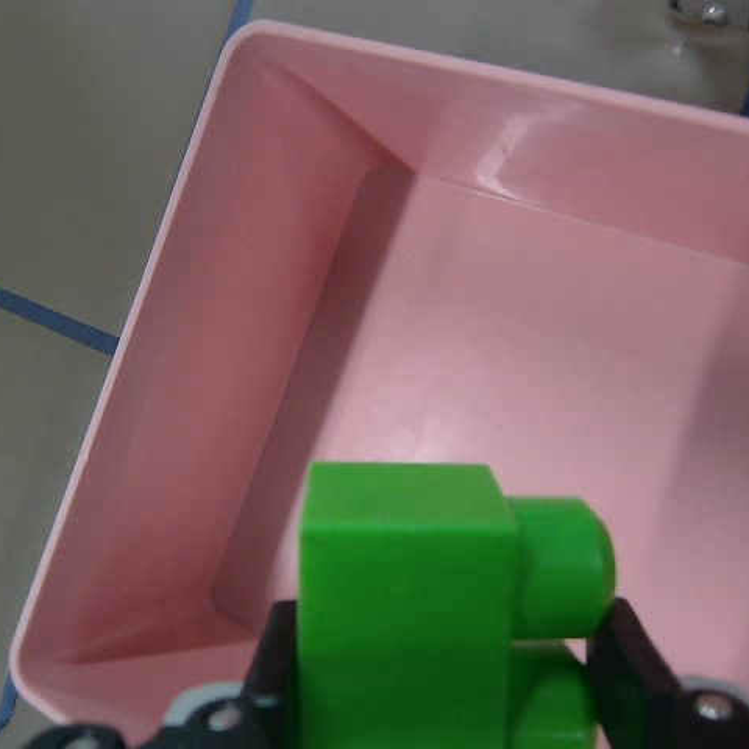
Operator: Give the lateral move that would center the gripper on the pink box near (610, 297).
A. right 7.4 centimetres B. left 7.4 centimetres
Robot: A. right 7.4 centimetres
Operator: How much farther forward along the approach axis is the pink box near (610, 297) than the fingertips?
A. 13.8 centimetres B. 9.0 centimetres
Robot: A. 13.8 centimetres
Operator: How far is the pink box near (610, 297) from the tool's pointing line, up or down, in the wrist camera image?
A. down 7.4 centimetres B. up 7.4 centimetres
Robot: B. up 7.4 centimetres
